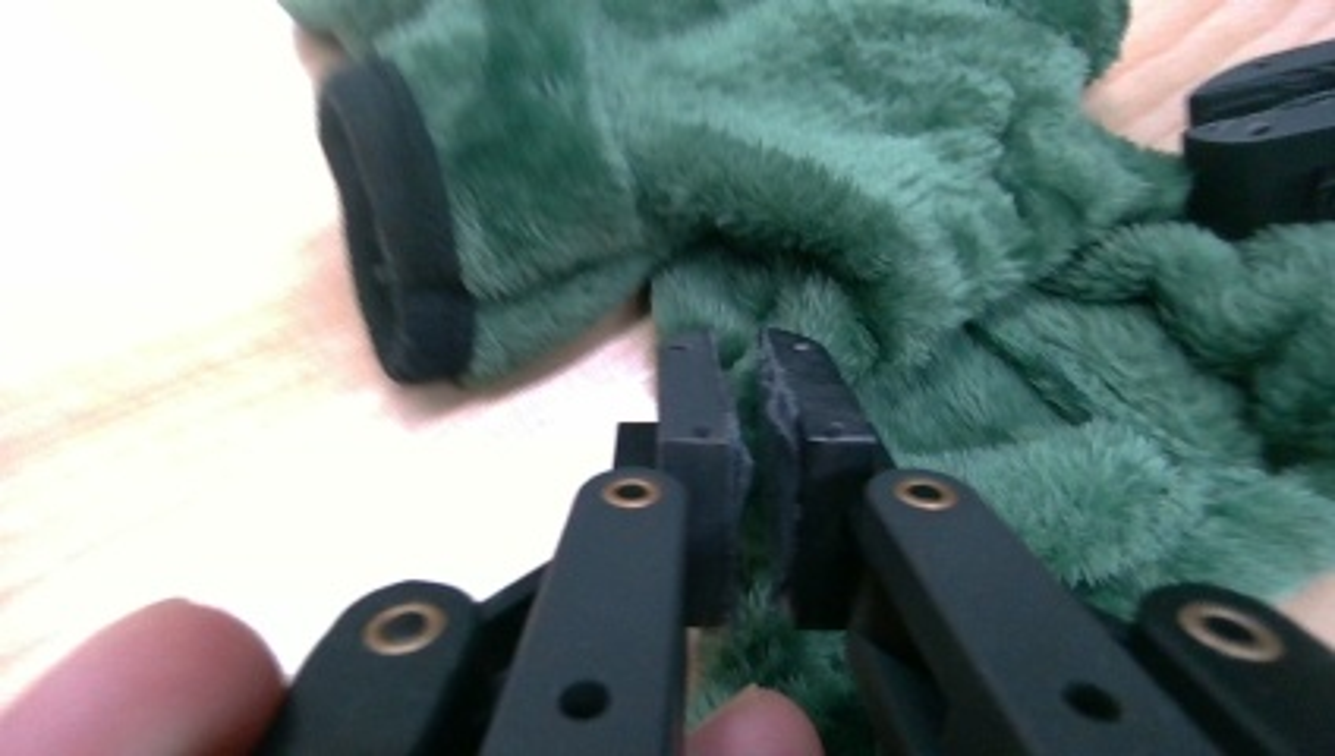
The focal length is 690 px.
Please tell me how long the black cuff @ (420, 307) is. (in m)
About 0.047 metres, I think.
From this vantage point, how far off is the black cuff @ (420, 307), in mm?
Roughly 104 millimetres from the viewpoint.
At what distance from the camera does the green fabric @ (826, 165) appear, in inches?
The camera is 4.5 inches from the green fabric @ (826, 165).
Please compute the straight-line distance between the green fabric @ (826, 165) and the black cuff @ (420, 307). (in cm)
They're about 7.0 centimetres apart.
